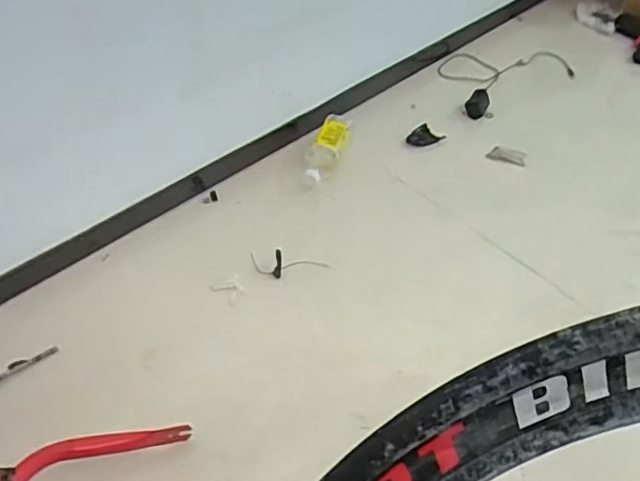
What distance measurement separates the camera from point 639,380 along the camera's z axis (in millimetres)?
186

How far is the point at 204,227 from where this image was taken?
1.11 m

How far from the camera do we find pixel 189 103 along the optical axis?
108.5 centimetres

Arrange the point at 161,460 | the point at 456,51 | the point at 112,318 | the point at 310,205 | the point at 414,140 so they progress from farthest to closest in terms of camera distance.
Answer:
1. the point at 456,51
2. the point at 414,140
3. the point at 310,205
4. the point at 112,318
5. the point at 161,460

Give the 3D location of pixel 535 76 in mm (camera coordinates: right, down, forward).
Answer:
(479, -364, 1413)

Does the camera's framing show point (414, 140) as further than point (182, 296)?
Yes

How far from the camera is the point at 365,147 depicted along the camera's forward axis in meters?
1.21

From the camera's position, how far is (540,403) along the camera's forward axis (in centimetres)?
19.5

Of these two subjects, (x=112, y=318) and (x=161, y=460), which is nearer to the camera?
(x=161, y=460)

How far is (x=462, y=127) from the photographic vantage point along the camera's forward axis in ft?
4.18

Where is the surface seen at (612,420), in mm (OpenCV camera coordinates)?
(86, 53, 187)

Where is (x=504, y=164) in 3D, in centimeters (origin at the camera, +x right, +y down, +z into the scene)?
(34.6, -14.2, 119.4)

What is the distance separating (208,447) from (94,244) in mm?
398

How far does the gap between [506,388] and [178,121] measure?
3.143 ft

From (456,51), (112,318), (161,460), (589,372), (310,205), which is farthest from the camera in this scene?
(456,51)

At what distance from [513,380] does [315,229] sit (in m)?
0.90

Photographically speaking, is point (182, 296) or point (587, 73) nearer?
point (182, 296)

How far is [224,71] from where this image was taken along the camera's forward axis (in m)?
1.09

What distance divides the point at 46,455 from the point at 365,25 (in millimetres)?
907

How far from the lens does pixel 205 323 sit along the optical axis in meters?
0.99

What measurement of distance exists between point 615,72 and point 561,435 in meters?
1.42

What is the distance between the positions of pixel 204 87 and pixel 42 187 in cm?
38.4

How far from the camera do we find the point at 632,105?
4.407 feet
